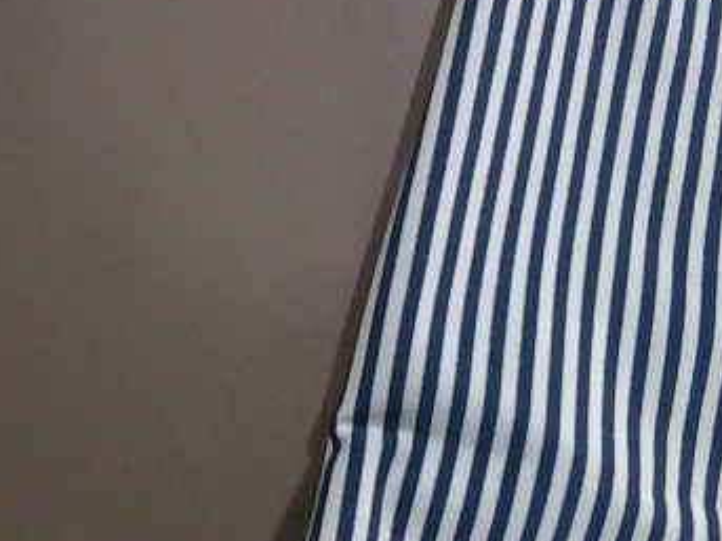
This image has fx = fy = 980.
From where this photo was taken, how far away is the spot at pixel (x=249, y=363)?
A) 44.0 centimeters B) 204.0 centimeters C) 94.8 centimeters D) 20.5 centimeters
D)
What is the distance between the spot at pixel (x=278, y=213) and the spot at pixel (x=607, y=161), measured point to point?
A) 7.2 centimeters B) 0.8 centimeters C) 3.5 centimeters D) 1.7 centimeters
A)
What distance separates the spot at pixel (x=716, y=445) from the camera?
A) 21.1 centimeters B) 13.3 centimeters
A)
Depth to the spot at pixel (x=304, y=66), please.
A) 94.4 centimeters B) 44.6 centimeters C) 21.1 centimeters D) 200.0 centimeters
C)
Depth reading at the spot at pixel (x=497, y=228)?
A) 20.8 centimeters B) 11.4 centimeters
A)
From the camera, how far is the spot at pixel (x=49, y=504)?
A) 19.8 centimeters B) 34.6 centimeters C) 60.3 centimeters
A)
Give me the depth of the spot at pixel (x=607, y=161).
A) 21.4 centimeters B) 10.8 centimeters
A)
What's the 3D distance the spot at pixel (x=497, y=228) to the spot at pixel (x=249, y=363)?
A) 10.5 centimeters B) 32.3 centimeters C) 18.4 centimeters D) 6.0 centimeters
D)
